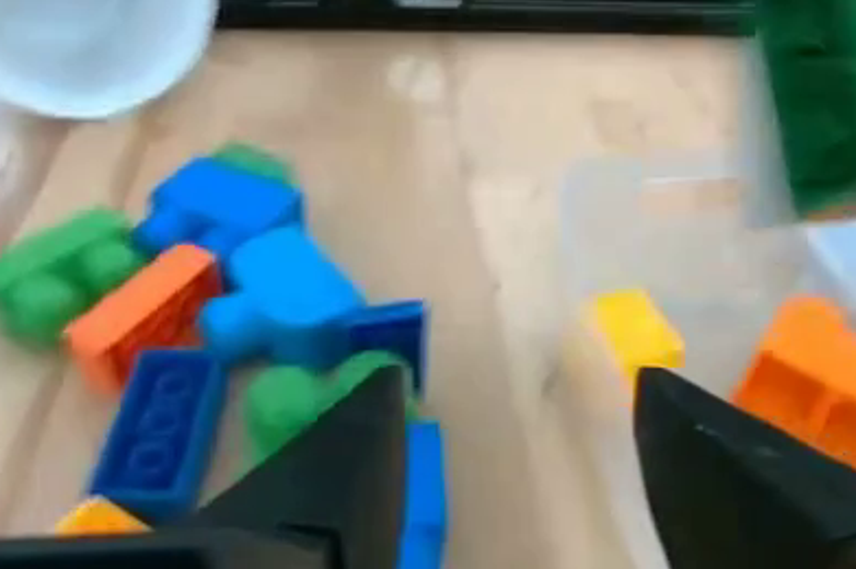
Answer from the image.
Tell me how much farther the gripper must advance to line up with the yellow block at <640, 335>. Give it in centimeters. Approx. 15.2 cm.
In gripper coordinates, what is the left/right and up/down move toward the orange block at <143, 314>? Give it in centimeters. Move the gripper 13.8 cm left and 5.6 cm down.
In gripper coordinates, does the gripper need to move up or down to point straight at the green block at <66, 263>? To aim directly at the green block at <66, 263>, the end effector must shift, in its own frame, down.
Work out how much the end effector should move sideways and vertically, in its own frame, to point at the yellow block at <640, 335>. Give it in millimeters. To line the gripper up with the yellow block at <640, 335> in its own frame, it should move 56 mm right and 62 mm down.
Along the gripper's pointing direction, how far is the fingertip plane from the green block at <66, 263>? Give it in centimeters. 18.7 cm more.
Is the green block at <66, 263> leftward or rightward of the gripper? Hmm, left.
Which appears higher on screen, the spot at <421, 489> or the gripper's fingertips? The gripper's fingertips are higher in the picture.
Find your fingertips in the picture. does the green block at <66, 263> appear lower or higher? In the picture, the green block at <66, 263> appears higher than the fingertips.
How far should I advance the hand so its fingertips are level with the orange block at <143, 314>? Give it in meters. 0.158 m in the pointing direction.
